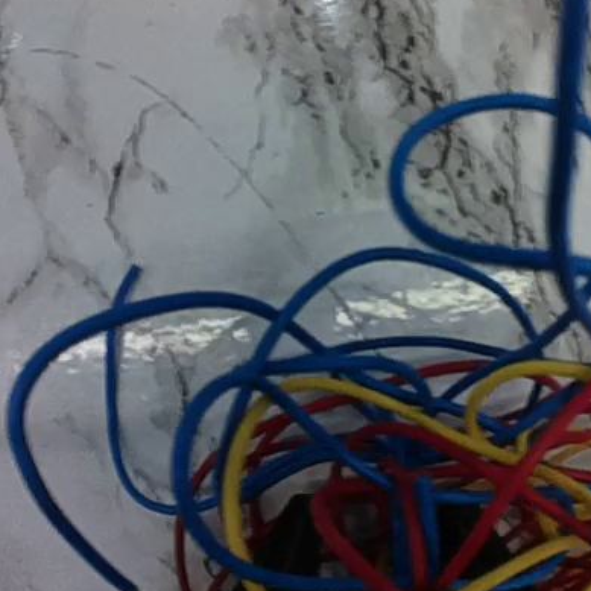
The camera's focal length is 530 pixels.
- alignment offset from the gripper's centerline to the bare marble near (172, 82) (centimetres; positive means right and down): [-5, -8]
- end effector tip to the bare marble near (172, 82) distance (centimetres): 10
